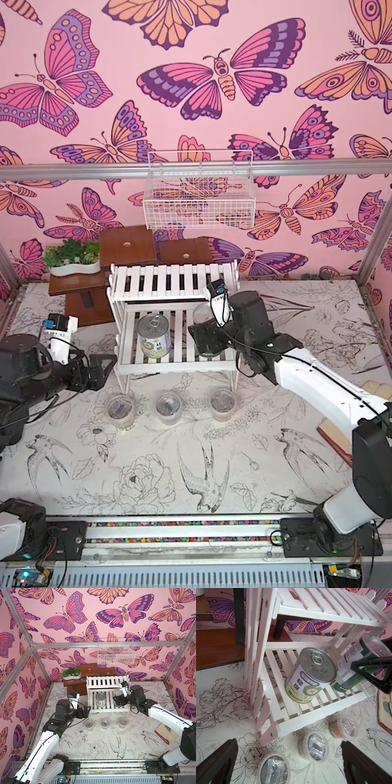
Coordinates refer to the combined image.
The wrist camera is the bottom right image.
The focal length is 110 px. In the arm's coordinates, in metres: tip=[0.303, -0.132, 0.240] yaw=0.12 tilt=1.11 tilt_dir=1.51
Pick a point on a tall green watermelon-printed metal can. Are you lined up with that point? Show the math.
Tall green watermelon-printed metal can: at (363, 654)
Where the gripper would land if it went straight down: (259, 759)
Offset right in the picture: about 0.148 m
Offset up in the picture: about 0.152 m
Picture right, in the arm's axes = (cos(yaw), sin(yaw)) = (cos(0.12), sin(0.12)) = (0.993, 0.120)
Picture up, in the arm's axes = (-sin(yaw), cos(yaw)) = (-0.120, 0.993)
Move = offset right * picture right + offset up * picture up = 0.148 * (0.993, 0.120) + 0.152 * (-0.120, 0.993) = (0.129, 0.169) m
Target = tip + move = (0.303, -0.132) + (0.129, 0.169) = (0.432, 0.037) m
Length of the move = sqrt(0.129^2 + 0.169^2) = 0.213 m
Lined up (within 0.02 m)? 0.213 >= 0.02, so no
